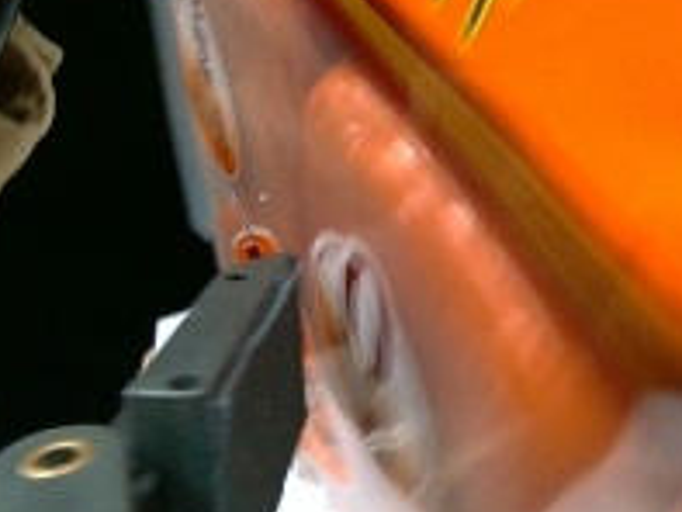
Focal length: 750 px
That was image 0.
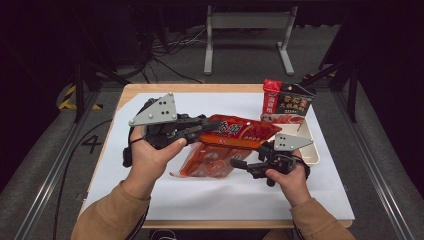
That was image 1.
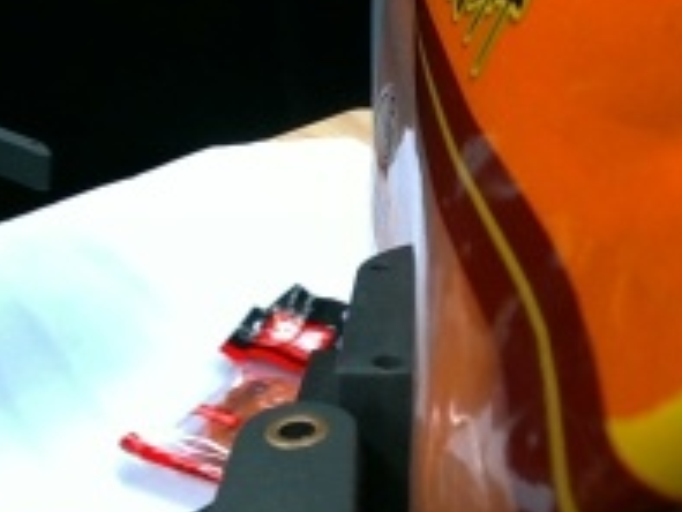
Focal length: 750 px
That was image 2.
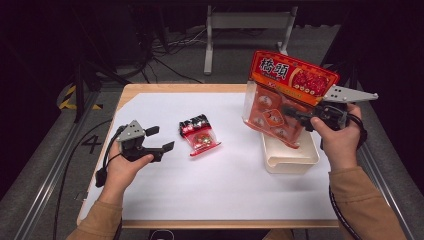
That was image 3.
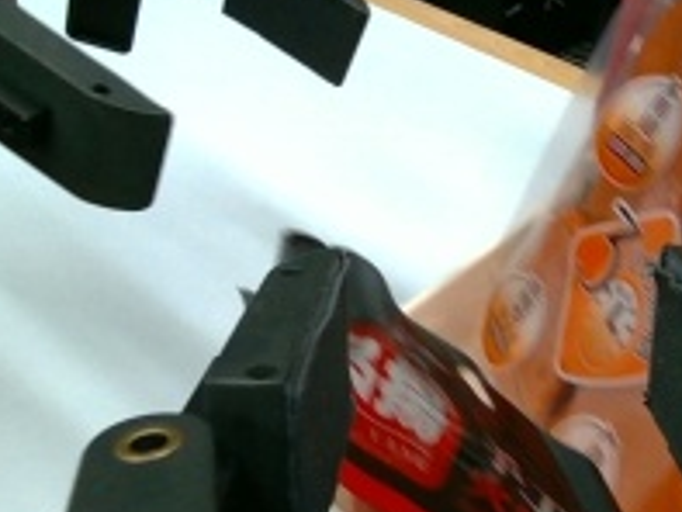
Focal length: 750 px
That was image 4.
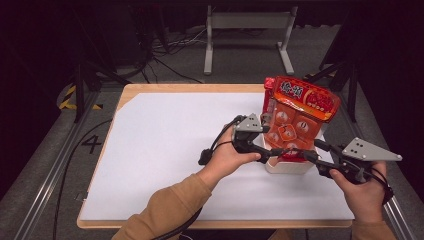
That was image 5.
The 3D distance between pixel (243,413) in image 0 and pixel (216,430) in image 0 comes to 5 mm.
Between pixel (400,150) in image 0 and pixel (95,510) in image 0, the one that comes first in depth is pixel (95,510) in image 0.
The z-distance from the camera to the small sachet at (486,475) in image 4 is 126 mm.
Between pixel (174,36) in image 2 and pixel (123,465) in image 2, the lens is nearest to pixel (123,465) in image 2.
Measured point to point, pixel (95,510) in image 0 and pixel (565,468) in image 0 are 46 mm apart.
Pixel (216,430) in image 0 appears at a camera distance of 76 mm.
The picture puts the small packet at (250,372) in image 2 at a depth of 433 mm.
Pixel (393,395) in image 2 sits 87 mm from the camera.
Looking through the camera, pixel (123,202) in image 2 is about 637 mm away.
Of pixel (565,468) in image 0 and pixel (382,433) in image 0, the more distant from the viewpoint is pixel (382,433) in image 0.
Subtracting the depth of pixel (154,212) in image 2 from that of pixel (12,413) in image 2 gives -170 mm.
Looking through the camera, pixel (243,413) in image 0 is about 81 mm away.
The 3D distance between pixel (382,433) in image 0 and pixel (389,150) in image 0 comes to 46 mm.
